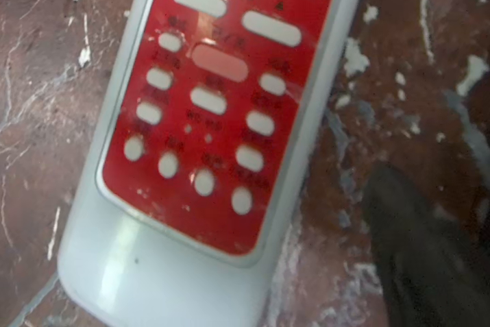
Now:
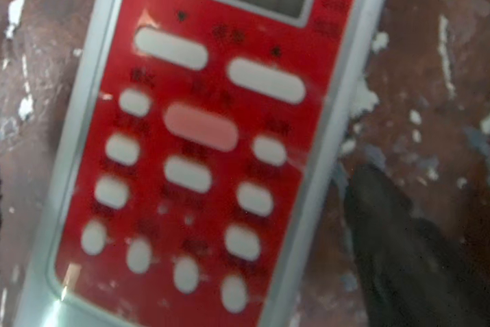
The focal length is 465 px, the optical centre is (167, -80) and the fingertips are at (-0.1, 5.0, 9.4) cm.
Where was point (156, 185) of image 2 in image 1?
[184, 107]
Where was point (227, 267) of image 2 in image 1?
[237, 178]
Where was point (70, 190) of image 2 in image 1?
[118, 109]
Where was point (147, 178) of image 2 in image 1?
[176, 102]
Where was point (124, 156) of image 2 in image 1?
[160, 83]
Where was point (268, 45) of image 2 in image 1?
[273, 1]
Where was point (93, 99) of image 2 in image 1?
[138, 37]
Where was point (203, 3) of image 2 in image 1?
out of view
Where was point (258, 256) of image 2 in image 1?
[261, 170]
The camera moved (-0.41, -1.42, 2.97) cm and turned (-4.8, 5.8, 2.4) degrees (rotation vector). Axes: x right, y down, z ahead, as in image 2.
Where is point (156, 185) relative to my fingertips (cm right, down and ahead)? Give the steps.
Same point in image 1: (184, 107)
Lens distortion: small
Without the rotation = (184, 107) rotated by (4.8, -5.8, -2.4) degrees = (144, 63)
Shift in y = 63 - 185 = -122 px
Pixels from centre = 63 - (-80) = 143 px
Depth = (focal length · move down - pixels from centre · move ahead) / shift = (465 · (-1.42) - 143 · 2.97) / (-122) = (-660.3 - 424.71) / (-122) = -1085.01 / (-122) = 8.9 cm
Right of the camera ≈ -0.2 cm
Down from the camera ≈ 4.7 cm
Offset = (right, down, depth) - fingertips = (-0.2, 4.7, 8.9) - (-0.1, 5.0, 9.4) = (-0.1, -0.3, -0.5) cm
Is that point where the fingertips would close? yes
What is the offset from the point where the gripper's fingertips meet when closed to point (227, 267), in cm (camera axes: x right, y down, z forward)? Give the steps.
Same point in image 1: (237, 178)
Lens distortion: small
Without the rotation = (237, 178) rotated by (4.8, -5.8, -2.4) degrees = (197, 125)
Shift in y = 125 - 267 = -142 px
Pixels from centre = 125 - (-80) = 205 px
Depth = (focal length · move down - pixels from centre · move ahead) / shift = (465 · (-1.42) - 205 · 2.97) / (-142) = (-660.3 - 608.85) / (-142) = -1269.15 / (-142) = 8.9 cm
Right of the camera ≈ 1.2 cm
Down from the camera ≈ 6.3 cm
Offset = (right, down, depth) - fingertips = (1.2, 6.3, 8.9) - (-0.1, 5.0, 9.4) = (1.3, 1.3, -0.5) cm
Is that point where the fingertips would close? yes
